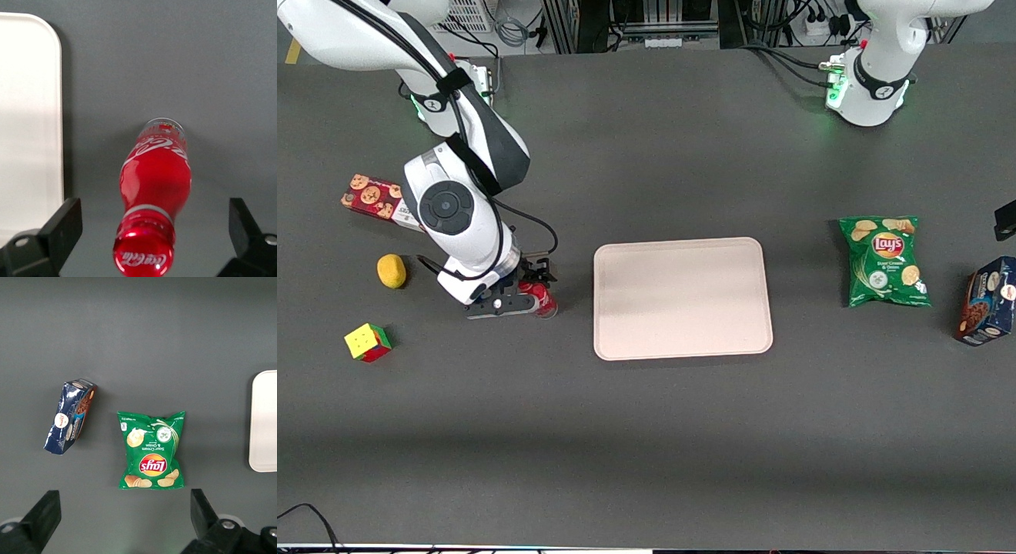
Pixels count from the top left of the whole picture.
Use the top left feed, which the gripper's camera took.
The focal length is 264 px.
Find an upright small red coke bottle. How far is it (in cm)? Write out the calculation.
Pixel: (153, 182)
Edge pixels: (120, 195), (186, 201)
Span in the image = sqrt((186 - 120)^2 + (201 - 195)^2) = 66 px
Real span ≈ 4.1 cm
Distance from the camera = focal length * real span / span in the image = 264 * 4.1 / 66 = 16.4 cm
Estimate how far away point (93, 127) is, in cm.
28.8
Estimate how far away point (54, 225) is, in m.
0.111
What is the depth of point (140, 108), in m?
0.285
